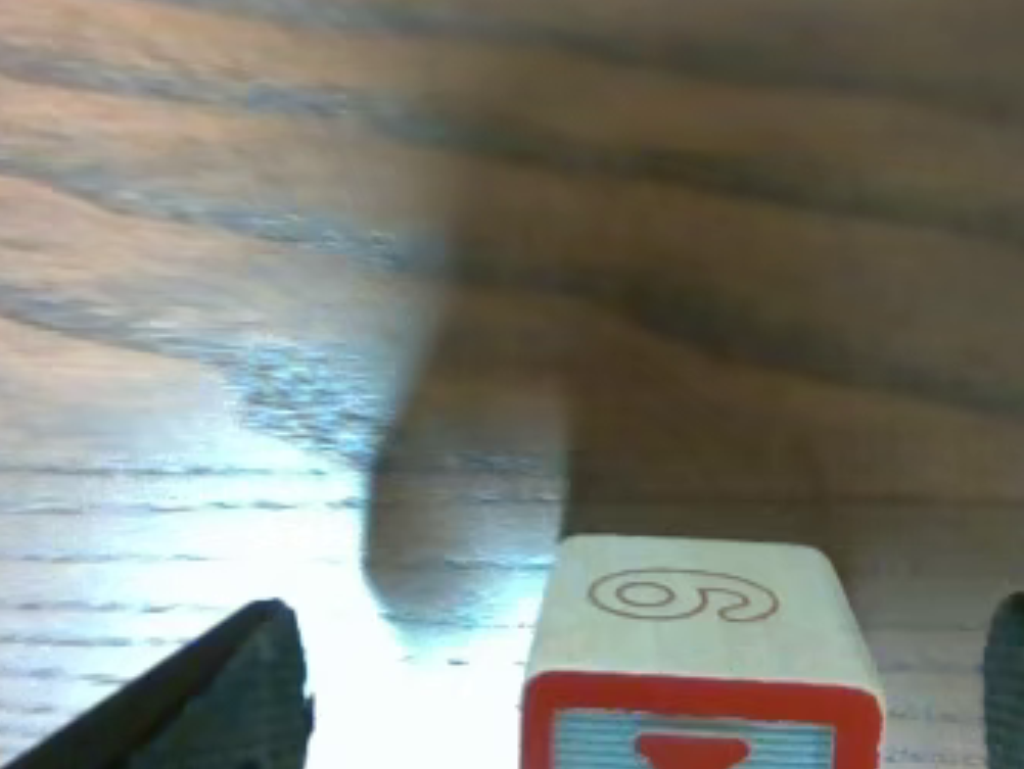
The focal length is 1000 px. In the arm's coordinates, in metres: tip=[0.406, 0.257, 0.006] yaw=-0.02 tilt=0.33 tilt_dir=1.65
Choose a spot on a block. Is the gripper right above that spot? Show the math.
Block: at (706, 709)
Going straight down, the gripper lands at: (629, 675)
Gap right in the picture ≈ 0.007 m
Gap up in the picture ≈ 0.005 m (measured parallel to the ground, though from here the point appears below the landing spot)
Picture right, in the arm's axes = (cos(yaw), sin(yaw)) = (cos(-0.02), sin(-0.02)) = (1.000, -0.020)
Picture up, in the arm's axes = (-sin(yaw), cos(yaw)) = (0.020, 1.000)
Move = gap right × picture right + gap up × picture up = 0.007 × (1.000, -0.020) + 0.005 × (0.020, 1.000) = (0.007, 0.005) m
Target = tip + move = (0.406, 0.257) + (0.007, 0.005) = (0.413, 0.262) m
Length of the move = √(0.007² + 0.005²) = 0.009 m
Lined up (within 0.02 m)? 0.009 < 0.02, so yes
